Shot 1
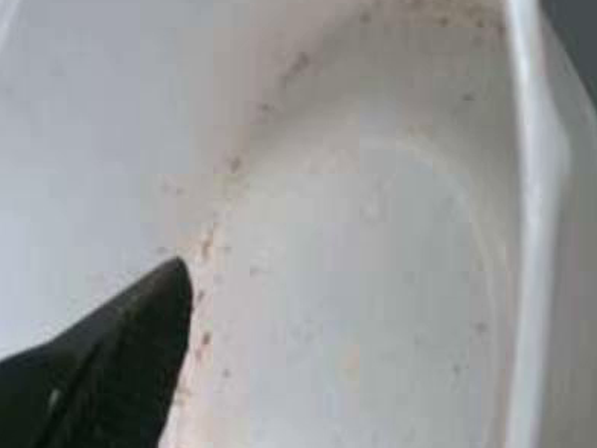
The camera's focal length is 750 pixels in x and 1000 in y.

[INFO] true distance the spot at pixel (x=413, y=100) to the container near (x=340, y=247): 4.7 cm
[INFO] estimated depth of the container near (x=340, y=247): 26.3 cm
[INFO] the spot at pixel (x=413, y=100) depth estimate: 24.5 cm
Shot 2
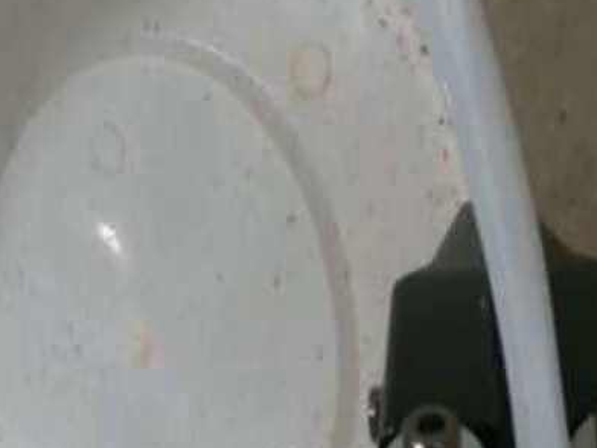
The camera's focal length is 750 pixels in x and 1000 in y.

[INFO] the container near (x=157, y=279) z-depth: 20.5 cm
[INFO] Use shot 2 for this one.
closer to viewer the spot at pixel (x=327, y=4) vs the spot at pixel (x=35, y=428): The spot at pixel (x=327, y=4)
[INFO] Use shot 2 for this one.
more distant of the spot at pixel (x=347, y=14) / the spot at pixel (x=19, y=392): The spot at pixel (x=19, y=392)
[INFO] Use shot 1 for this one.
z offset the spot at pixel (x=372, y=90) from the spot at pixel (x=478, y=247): 3.4 cm
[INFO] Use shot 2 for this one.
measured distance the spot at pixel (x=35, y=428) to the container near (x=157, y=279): 4.8 cm
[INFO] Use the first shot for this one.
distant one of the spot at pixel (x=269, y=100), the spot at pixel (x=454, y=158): The spot at pixel (x=269, y=100)
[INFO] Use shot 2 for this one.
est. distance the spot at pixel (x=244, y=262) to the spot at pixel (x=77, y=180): 5.1 cm
